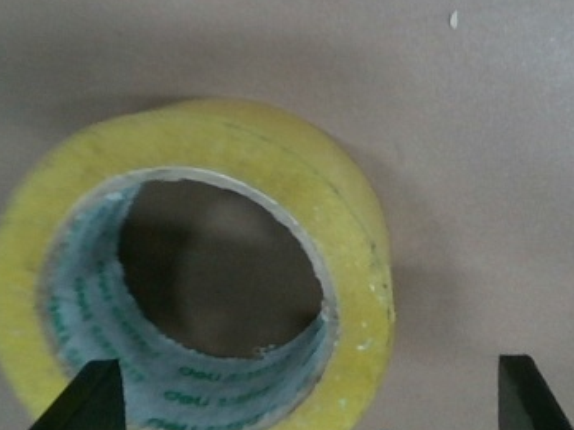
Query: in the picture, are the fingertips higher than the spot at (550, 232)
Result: No.
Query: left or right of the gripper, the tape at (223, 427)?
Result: It's left for the tape at (223, 427).
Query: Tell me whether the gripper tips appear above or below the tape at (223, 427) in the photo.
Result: The gripper tips appear above the tape at (223, 427) in the photo.
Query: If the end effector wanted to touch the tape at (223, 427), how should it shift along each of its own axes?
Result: It's 1.0 in to the left, 0.9 in down and 0.5 in forward.
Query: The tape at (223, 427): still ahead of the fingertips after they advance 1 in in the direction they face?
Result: no
